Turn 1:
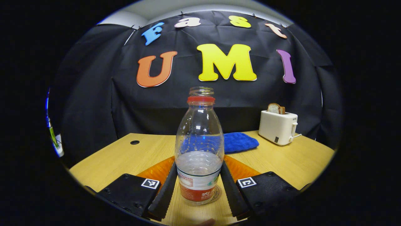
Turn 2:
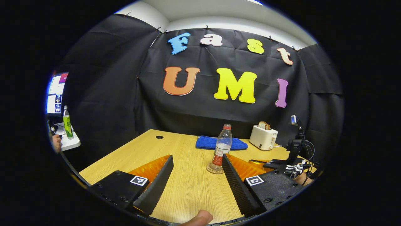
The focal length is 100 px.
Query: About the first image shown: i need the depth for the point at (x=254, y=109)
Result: I'd estimate 49.9 cm.
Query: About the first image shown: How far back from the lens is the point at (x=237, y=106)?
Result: That's 49.4 cm.
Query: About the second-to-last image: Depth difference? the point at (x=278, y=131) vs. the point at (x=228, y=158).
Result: Something like 21.0 cm.
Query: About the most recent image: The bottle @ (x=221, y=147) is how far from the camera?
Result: Approximately 31.3 cm.
